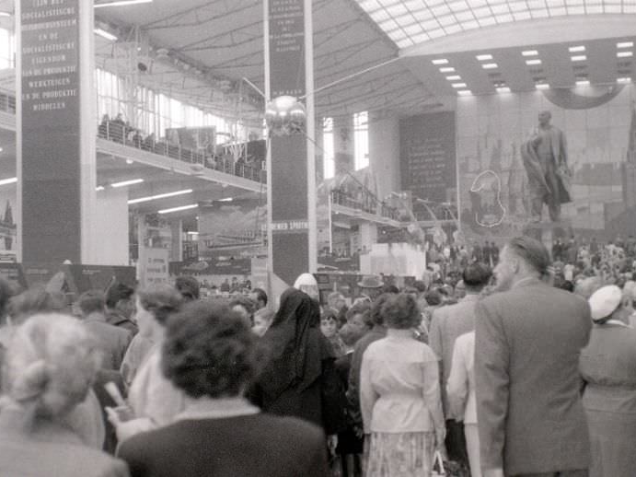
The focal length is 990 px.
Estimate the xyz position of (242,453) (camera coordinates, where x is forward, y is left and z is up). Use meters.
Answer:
(2.27, 0.17, -0.50)

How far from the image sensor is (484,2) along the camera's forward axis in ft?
122

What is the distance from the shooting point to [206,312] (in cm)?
241

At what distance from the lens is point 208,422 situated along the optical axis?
2273 mm

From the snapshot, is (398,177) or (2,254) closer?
(2,254)

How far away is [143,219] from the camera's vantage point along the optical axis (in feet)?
144

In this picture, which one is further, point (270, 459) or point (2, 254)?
point (2, 254)

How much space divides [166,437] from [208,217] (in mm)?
30864

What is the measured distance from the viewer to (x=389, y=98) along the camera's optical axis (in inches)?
1923

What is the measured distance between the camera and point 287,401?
213 inches

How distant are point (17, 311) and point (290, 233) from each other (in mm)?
15490

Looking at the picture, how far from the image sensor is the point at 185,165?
32.8 m

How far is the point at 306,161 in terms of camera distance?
19.6 m

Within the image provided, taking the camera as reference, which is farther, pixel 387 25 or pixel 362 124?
pixel 362 124

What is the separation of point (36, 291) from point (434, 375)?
239 centimetres

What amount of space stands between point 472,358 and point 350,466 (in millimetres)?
1626

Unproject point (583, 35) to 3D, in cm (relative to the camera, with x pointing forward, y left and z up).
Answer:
(3716, -1000, 766)

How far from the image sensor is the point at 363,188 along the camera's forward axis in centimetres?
4634

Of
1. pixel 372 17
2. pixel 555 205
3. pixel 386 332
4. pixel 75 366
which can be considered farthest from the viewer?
pixel 372 17

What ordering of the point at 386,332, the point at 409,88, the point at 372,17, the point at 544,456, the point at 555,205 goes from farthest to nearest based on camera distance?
the point at 409,88, the point at 372,17, the point at 555,205, the point at 386,332, the point at 544,456

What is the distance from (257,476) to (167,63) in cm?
3750

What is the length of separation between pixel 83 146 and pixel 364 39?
80.5ft

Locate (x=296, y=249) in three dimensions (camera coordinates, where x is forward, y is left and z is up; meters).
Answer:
(19.42, 0.42, -0.21)
